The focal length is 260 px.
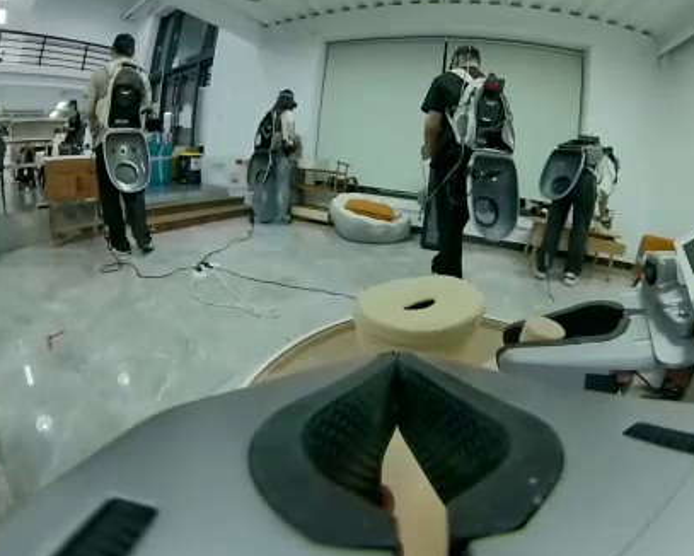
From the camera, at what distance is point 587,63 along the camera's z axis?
1506mm

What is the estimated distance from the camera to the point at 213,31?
375.1cm

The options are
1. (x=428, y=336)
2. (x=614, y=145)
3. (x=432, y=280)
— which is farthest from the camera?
(x=614, y=145)

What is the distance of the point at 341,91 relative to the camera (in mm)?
3224

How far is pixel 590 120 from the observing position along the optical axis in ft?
5.743

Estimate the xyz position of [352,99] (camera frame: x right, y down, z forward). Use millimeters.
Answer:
(-2, -2591, 3212)

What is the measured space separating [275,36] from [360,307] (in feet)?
16.504

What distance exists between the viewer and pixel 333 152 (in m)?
3.630

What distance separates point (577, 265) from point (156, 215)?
4.379 meters

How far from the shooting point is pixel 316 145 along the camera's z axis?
364.8cm

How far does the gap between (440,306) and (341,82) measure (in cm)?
406.6

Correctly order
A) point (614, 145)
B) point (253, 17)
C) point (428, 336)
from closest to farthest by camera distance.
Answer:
point (428, 336), point (614, 145), point (253, 17)

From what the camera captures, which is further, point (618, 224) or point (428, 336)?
point (618, 224)

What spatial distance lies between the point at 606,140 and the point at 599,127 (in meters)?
0.183

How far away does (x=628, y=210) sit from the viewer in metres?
1.859

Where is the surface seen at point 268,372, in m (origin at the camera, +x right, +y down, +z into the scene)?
(-0.115, 0.139, 0.374)

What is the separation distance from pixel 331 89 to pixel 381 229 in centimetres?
252.5

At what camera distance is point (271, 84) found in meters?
3.500

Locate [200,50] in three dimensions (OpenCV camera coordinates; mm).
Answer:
(-3500, -4743, 4034)

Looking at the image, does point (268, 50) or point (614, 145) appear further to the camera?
point (268, 50)

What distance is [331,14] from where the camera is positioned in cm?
262.3

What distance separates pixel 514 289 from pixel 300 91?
3.942m
